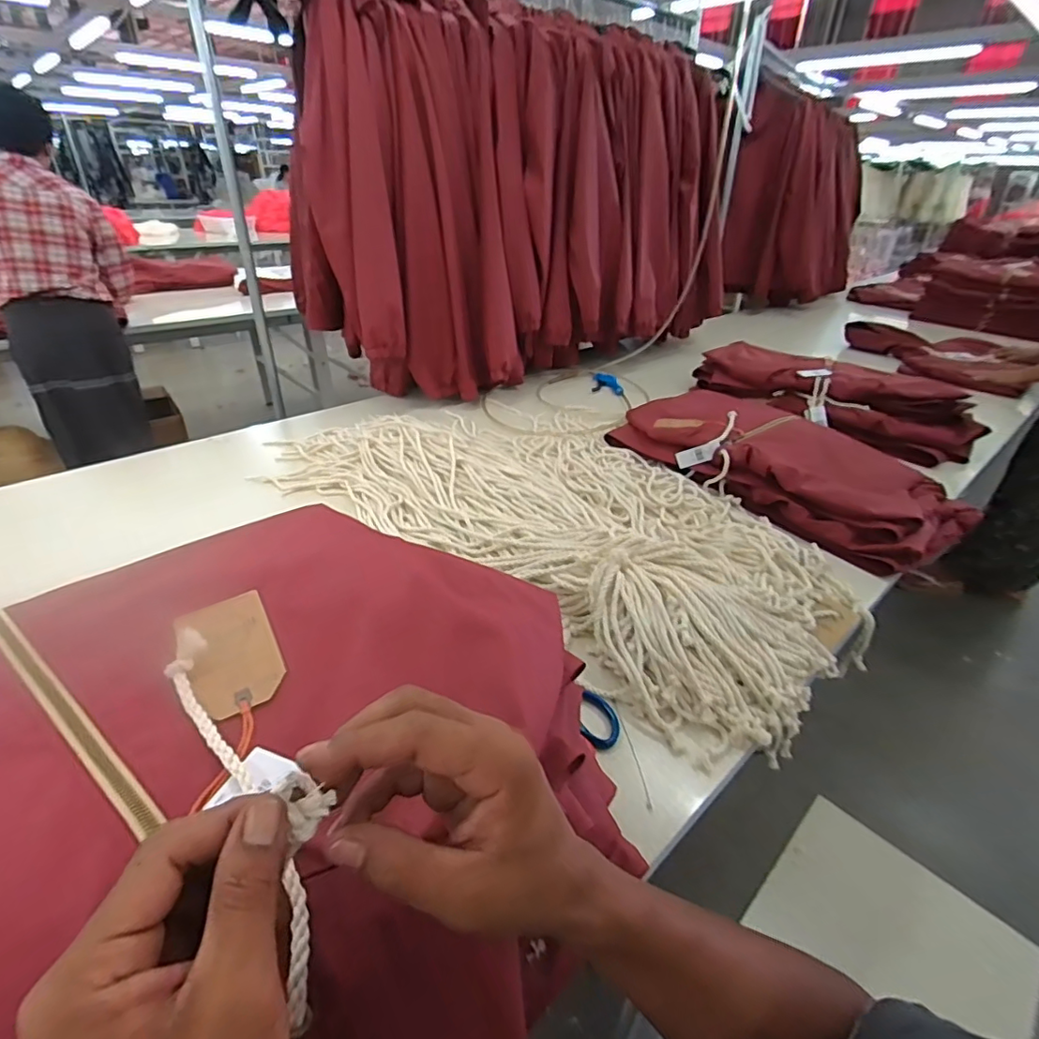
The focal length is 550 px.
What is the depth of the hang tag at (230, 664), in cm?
38.6
